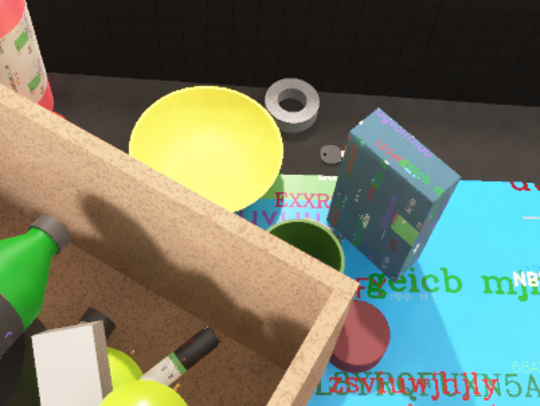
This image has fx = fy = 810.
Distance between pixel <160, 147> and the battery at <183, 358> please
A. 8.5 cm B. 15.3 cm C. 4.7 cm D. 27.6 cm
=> D
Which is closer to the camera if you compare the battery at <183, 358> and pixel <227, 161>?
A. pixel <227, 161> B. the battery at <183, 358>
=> B
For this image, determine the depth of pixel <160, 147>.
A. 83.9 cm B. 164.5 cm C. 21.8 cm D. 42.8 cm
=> A
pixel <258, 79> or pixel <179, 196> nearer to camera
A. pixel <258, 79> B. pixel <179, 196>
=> B
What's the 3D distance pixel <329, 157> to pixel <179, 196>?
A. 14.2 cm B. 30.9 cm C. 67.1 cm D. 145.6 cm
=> B
